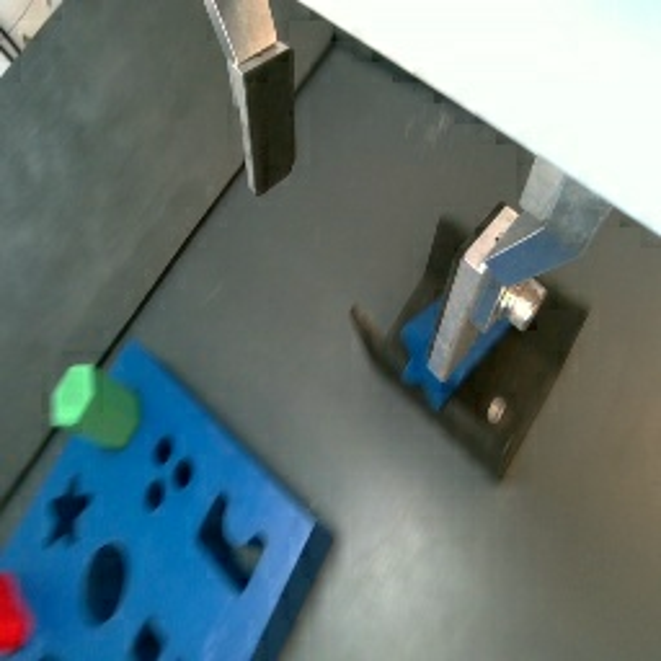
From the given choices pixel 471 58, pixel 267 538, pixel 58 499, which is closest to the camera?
pixel 471 58

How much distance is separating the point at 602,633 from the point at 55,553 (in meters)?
0.397

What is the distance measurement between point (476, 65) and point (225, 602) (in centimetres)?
27.8

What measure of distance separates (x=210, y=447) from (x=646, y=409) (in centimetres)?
31.2

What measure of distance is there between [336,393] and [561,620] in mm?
195

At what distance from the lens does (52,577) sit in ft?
1.052

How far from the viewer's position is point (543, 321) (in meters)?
0.292

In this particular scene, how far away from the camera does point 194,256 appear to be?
0.461 metres

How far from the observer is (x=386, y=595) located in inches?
11.28

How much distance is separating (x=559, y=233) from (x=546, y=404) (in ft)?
0.782

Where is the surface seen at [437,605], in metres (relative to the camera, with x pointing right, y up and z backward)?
(0.079, -0.139, -0.274)

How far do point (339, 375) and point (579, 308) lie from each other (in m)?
0.185

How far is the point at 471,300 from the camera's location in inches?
4.16

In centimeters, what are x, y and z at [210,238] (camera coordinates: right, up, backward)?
(-12.8, 8.1, -46.2)

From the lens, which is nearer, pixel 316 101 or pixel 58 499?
pixel 58 499

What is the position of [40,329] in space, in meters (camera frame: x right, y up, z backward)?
(-0.299, 0.003, -0.424)

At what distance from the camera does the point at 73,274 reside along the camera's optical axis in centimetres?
43.0

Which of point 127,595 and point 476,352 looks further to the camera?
point 127,595

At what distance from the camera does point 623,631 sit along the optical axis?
239mm

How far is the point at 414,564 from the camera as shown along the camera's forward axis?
287mm

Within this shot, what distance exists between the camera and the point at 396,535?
11.71 inches

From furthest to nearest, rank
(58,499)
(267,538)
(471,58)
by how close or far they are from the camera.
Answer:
1. (58,499)
2. (267,538)
3. (471,58)

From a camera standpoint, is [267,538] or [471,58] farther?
[267,538]
